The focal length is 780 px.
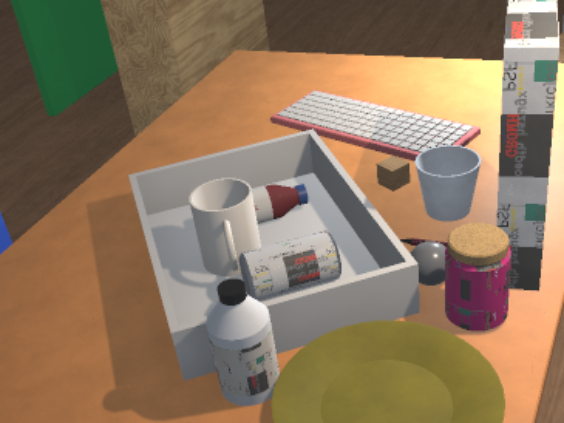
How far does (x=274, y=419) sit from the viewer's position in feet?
2.69

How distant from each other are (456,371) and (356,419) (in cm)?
12.7

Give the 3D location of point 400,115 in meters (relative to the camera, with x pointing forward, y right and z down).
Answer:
(1.393, 0.209, -0.169)

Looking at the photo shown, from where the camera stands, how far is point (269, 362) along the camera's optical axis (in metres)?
0.85

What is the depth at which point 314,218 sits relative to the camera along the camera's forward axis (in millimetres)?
1169

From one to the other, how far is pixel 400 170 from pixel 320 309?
36.3 cm

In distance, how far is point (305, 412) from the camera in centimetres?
83.5

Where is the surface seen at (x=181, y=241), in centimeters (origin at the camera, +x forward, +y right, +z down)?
(116.1, -14.9, 4.5)

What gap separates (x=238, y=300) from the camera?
0.81 metres

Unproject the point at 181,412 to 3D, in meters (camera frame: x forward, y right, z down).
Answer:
(0.870, -0.113, 0.227)

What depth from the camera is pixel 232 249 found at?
3.305 feet

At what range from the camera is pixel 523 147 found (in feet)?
2.87

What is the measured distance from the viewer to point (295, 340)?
3.054 feet

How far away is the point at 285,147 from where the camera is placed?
4.093 ft
